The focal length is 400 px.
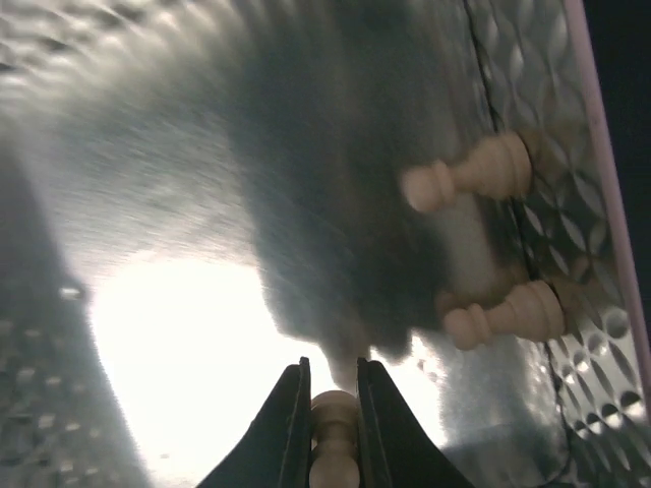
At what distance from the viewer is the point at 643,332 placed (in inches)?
2.71

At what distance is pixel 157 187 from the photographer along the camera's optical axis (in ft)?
0.39

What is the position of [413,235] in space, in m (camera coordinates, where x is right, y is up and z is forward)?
(0.027, 0.003, 0.115)

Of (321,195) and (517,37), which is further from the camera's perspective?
(321,195)

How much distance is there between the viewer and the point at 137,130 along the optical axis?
0.378 ft

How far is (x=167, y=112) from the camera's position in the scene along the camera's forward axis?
0.372 ft

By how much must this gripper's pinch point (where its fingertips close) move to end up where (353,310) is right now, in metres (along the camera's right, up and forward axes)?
(0.007, 0.013, 0.026)

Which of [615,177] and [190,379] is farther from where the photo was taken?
[190,379]

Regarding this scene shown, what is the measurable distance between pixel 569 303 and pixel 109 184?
0.424 feet

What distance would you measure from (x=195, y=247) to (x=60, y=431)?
0.291ft

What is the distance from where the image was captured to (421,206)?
0.10 meters

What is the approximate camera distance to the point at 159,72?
11.1 cm

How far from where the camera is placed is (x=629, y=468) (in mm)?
90

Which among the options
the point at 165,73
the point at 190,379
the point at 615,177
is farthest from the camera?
the point at 190,379

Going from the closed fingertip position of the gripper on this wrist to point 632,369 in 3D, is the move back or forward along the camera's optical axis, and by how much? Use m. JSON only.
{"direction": "back", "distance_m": 0.020}

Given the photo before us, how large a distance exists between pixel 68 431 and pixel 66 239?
7.1cm

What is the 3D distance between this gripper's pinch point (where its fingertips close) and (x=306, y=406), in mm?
20

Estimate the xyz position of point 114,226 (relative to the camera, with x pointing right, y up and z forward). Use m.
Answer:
(-0.064, 0.006, 0.122)

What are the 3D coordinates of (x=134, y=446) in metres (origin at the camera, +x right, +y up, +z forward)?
(-0.066, -0.072, 0.140)

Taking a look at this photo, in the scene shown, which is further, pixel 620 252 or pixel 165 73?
pixel 165 73

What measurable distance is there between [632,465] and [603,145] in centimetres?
7.3

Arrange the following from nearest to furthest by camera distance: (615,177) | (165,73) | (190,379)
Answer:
(615,177) → (165,73) → (190,379)

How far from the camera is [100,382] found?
0.14 meters

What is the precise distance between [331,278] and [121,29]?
0.300 feet

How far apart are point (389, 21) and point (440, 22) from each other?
0.01 metres

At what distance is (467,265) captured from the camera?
0.377 ft

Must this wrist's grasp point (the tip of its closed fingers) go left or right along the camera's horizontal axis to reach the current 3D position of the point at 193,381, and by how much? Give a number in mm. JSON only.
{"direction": "left", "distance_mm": 45}
